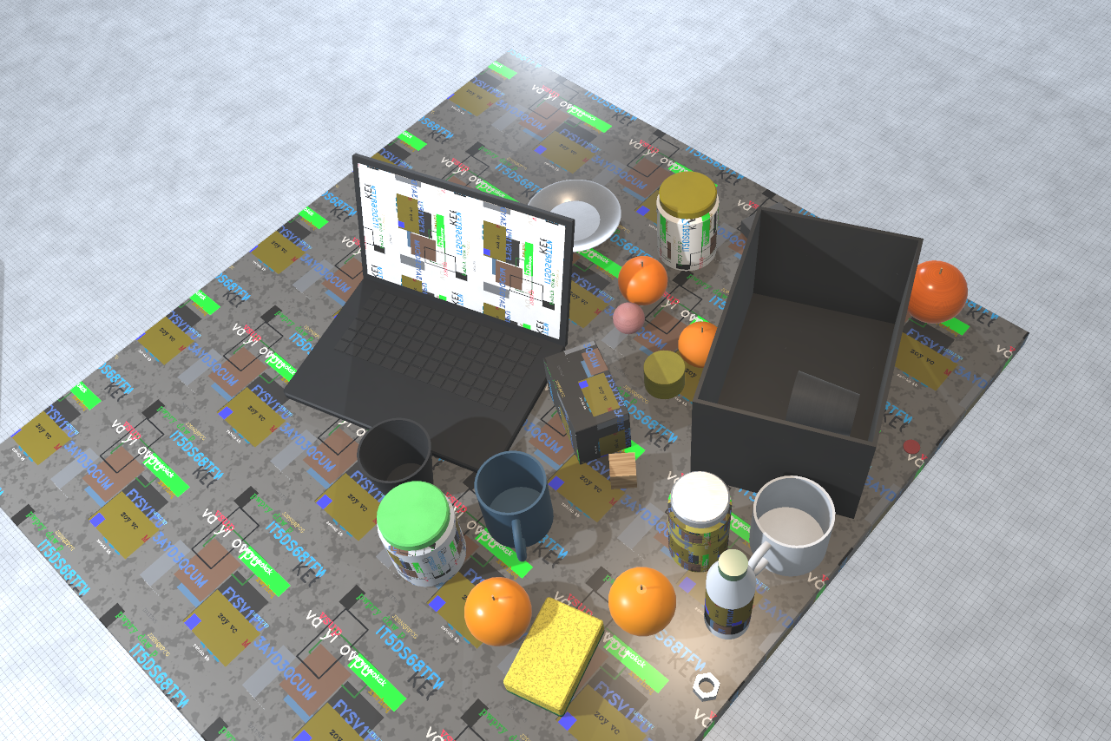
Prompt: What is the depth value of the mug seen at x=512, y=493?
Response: ~4ft

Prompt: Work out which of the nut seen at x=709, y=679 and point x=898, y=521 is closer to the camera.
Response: the nut seen at x=709, y=679

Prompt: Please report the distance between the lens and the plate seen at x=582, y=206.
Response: ~5ft

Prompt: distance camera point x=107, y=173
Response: ~9ft

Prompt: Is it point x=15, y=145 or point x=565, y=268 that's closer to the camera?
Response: point x=565, y=268

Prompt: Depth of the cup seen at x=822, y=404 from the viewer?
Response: ~4ft

